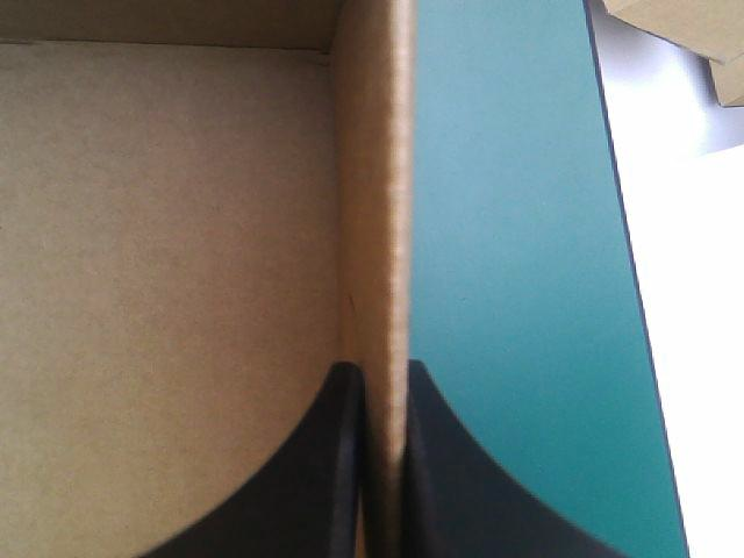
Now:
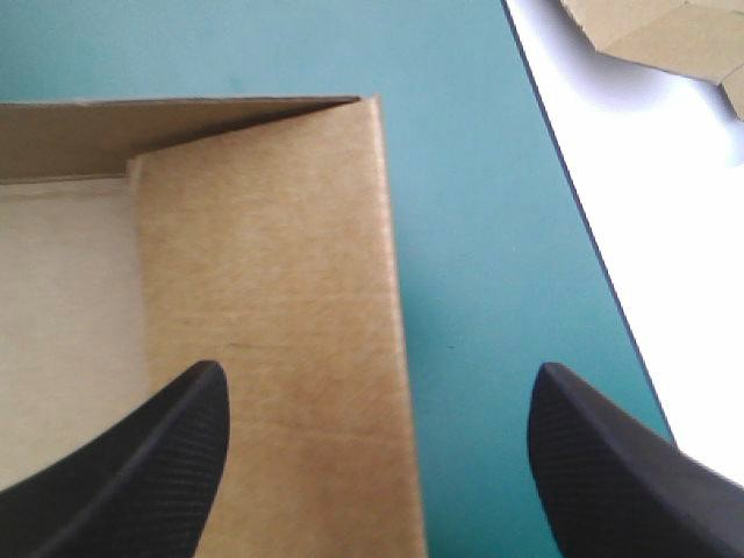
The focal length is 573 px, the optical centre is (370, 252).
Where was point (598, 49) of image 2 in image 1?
[610, 11]
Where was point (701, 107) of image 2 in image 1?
[689, 88]
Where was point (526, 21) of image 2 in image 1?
out of view
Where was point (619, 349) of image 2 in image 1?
[622, 315]
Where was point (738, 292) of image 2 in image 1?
[691, 271]
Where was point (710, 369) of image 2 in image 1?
[656, 340]
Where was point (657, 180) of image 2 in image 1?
[639, 154]
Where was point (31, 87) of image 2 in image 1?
out of view
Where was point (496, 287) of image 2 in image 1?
[519, 240]
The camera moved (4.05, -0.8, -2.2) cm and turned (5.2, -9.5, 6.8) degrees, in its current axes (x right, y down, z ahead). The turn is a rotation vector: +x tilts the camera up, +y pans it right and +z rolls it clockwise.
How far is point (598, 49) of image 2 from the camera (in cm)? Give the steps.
In image 1: (610, 11)
Lens distortion: small
Without the rotation = (610, 11) rotated by (-5.2, 9.5, -6.8) degrees = (689, 20)
Shift in x = 689 - 598 = 91 px
Pixels from centre = 689 - 370 = 319 px
Depth = (focal length * move right - pixels from centre * move ahead) / shift = (573 * 4.05 - 319 * (-2.2)) / 91 = (2320.65 - (-701.8)) / 91 = 3022.45 / 91 = 33.2 cm
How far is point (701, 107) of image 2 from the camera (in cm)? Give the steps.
In image 1: (689, 88)
Lens distortion: small
Without the rotation = (689, 88) rotated by (-5.2, 9.5, -6.8) degrees = (795, 83)
Shift in x = 795 - 701 = 94 px
Pixels from centre = 795 - 370 = 425 px
Depth = (focal length * move right - pixels from centre * move ahead) / shift = (573 * 4.05 - 425 * (-2.2)) / 94 = (2320.65 - (-935)) / 94 = 3255.65 / 94 = 34.6 cm
